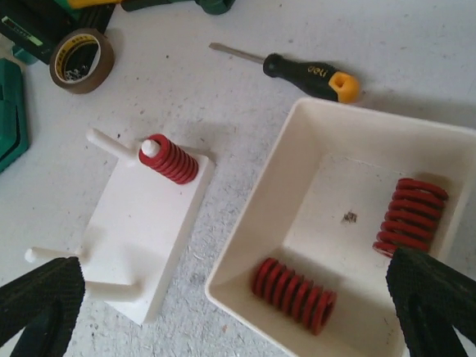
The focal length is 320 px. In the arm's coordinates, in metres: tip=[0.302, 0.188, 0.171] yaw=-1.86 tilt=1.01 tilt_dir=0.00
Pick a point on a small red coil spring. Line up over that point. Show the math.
Small red coil spring: at (284, 289)
Spot straight below the gripper: (318, 298)
Error right in the image ~ -0.023 m
Error up in the image ~ 0.007 m
Image right, in the arm's axes = (cos(yaw), sin(yaw)) = (cos(-1.86), sin(-1.86)) = (-0.285, -0.958)
Image up, in the arm's axes = (-sin(yaw), cos(yaw)) = (0.958, -0.285)
Move = error right * image right + error up * image up = -0.023 * (-0.285, -0.958) + 0.007 * (0.958, -0.285) = (0.013, 0.020) m
Target = tip + move = (0.302, 0.188) + (0.013, 0.020) = (0.315, 0.208) m
Length of the move = sqrt(0.013**2 + 0.020**2) = 0.024 m
Lined up already (within 0.02 m)? 0.024 >= 0.02, so no
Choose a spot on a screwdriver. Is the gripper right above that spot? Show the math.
Screwdriver: at (319, 79)
Spot straight below the gripper: (318, 298)
Error right in the image ~ 0.023 m
Error up in the image ~ 0.169 m
Image right, in the arm's axes = (cos(yaw), sin(yaw)) = (cos(-1.86), sin(-1.86)) = (-0.285, -0.958)
Image up, in the arm's axes = (-sin(yaw), cos(yaw)) = (0.958, -0.285)
Move = error right * image right + error up * image up = 0.023 * (-0.285, -0.958) + 0.169 * (0.958, -0.285) = (0.155, -0.070) m
Target = tip + move = (0.302, 0.188) + (0.155, -0.070) = (0.457, 0.118) m
Length of the move = sqrt(0.155**2 + (-0.070)**2) = 0.170 m
Lined up (within 0.02 m)? 0.170 >= 0.02, so no
